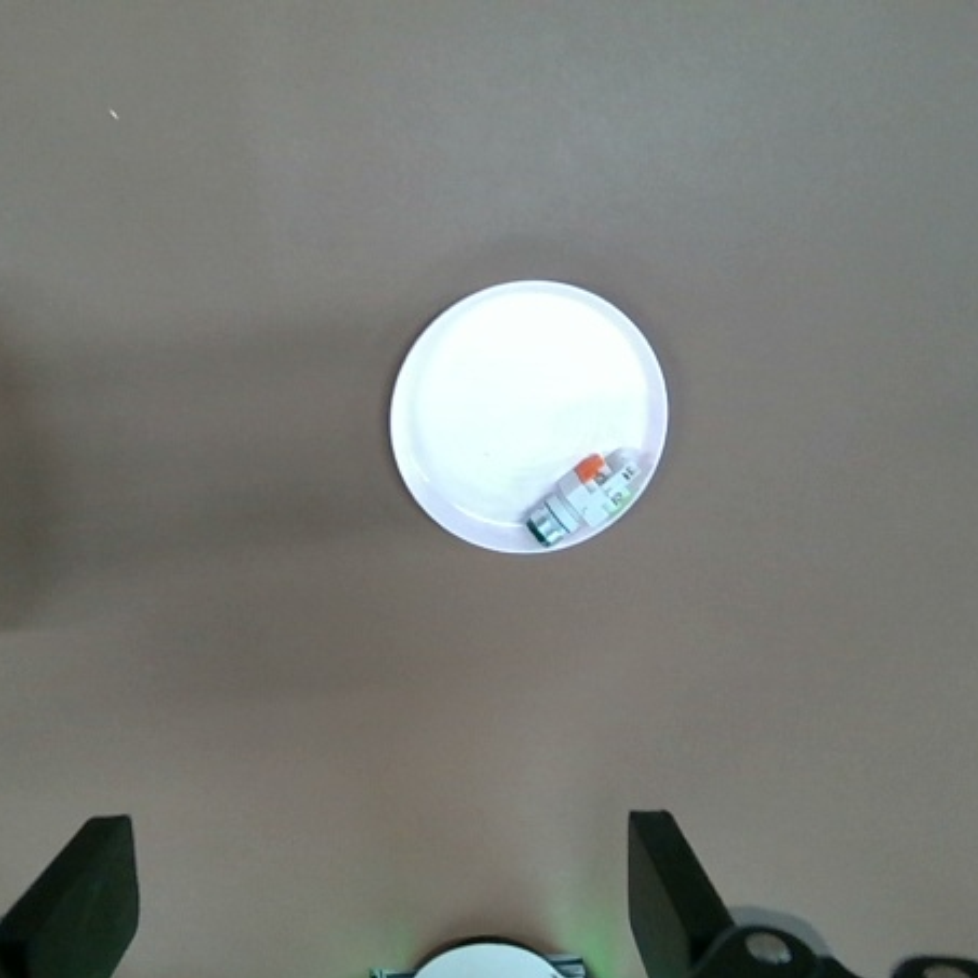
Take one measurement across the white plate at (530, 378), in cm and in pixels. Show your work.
Actual size ≈ 18.5 cm
Opposite edges: (406, 485), (644, 339)
Apparent size = √((644 − 406)² + (485 − 339)²) = 279 px
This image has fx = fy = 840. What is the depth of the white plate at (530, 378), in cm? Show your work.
Depth = focal length × actual size ÷ apparent size = 840 × 18.5 ÷ 279 = 55.7 cm
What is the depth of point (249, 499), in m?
0.590
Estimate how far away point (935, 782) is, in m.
0.679
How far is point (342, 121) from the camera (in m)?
0.511
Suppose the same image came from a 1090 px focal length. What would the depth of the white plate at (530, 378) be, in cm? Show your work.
Depth = focal length × actual size ÷ apparent size = 1090 × 18.5 ÷ 279 = 72.3 cm
